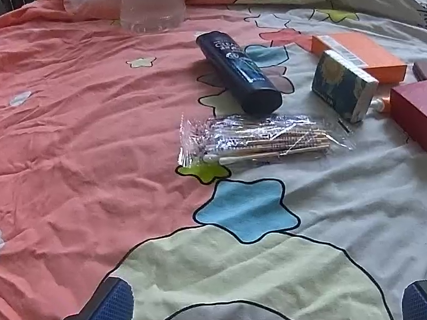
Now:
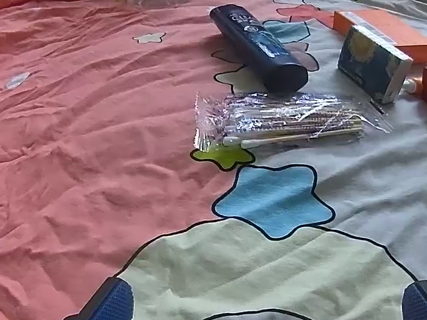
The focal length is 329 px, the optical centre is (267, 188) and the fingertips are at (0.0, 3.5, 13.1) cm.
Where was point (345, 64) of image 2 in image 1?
[318, 86]
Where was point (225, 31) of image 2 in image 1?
[209, 57]
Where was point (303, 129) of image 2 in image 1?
[274, 148]
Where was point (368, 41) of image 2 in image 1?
[338, 66]
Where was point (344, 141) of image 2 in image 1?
[312, 157]
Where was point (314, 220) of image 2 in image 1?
[281, 226]
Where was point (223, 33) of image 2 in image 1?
[207, 59]
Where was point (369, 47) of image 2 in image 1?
[339, 71]
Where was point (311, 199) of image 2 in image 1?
[279, 209]
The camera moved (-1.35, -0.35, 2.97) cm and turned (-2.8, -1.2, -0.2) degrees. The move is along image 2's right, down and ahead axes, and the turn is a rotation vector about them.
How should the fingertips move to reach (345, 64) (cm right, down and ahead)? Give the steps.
In image 1: (318, 86)
Lens distortion: too large to triangulate
Depth ≈ 27.7 cm
Right of the camera ≈ 7.0 cm
Down from the camera ≈ -11.2 cm
From the fingertips = (right, down, depth) - fingertips = (7.0, -11.2, 27.7) - (0.0, 3.5, 13.1) = (7.0, -14.7, 14.6) cm
Between the fingers? no
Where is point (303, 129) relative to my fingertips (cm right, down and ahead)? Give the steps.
In image 1: (274, 148)
Lens distortion: small
Without the rotation = (274, 148) rotated by (2.8, 1.2, 0.2) degrees = (281, 132)
Parallax in x = 281 - 303 = -22 px
Pixels from centre = 281 - 267 = 14 px
Depth = (focal length × move right - pixels from centre × move ahead) / parallax = (329 × (-1.35) - 14 × 2.97) / (-22) = (-444.15 - 41.58) / (-22) = -485.73 / (-22) = 22.1 cm
Right of the camera = (x - centre x) × depth / focal length = (303 - 267) × 22.1 / 329 = 2.4 cm
Down from the camera = (y - centre y) × depth / focal length = (129 - 188) × 22.1 / 329 = -4.0 cm
From the fingertips = (right, down, depth) - fingertips = (2.4, -4.0, 22.1) - (0.0, 3.5, 13.1) = (2.4, -7.5, 9.0) cm
Between the fingers? no
